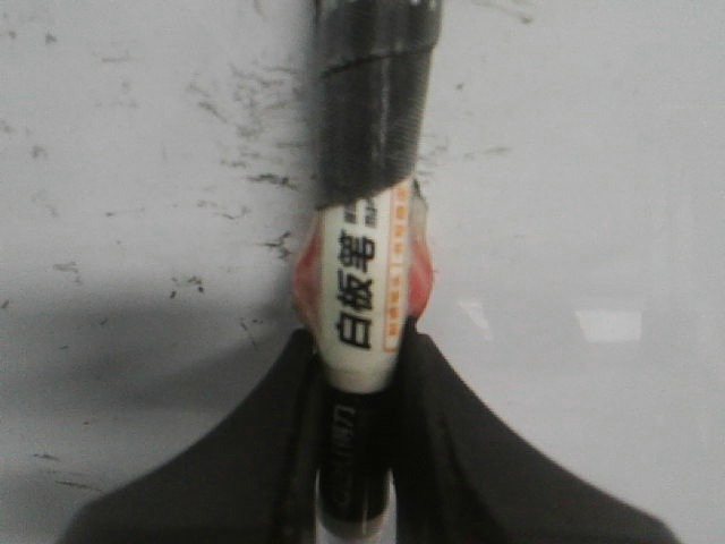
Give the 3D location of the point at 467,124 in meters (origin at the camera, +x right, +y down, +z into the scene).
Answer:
(0.022, -0.026, 0.116)

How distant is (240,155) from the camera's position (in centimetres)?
11.7

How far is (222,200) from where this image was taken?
0.12 m

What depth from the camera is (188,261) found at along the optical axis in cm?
13.0

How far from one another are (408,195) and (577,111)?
0.04 m

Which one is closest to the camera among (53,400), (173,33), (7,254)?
(173,33)

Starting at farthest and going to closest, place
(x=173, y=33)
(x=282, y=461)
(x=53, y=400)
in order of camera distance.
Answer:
(x=53, y=400) > (x=173, y=33) > (x=282, y=461)

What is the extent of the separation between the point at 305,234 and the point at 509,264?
50 millimetres

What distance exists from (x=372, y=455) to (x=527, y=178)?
6.8 cm

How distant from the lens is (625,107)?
0.12 m

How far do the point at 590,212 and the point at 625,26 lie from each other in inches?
1.57

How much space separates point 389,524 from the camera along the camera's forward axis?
0.410 ft

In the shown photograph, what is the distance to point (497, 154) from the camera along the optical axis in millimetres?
120

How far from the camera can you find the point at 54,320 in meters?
0.14

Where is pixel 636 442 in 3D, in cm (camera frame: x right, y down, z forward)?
(7.9, 5.7, 16.3)

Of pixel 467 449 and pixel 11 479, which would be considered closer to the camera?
pixel 467 449

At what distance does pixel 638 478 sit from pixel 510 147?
0.381ft

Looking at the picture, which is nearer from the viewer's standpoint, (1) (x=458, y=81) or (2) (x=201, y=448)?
(2) (x=201, y=448)

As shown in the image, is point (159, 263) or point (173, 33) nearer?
point (173, 33)

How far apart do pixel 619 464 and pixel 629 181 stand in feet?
0.30

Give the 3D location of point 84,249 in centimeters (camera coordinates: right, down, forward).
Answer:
(-6.5, 0.1, 13.0)

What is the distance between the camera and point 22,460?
6.45 inches

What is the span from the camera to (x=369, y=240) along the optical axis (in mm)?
99
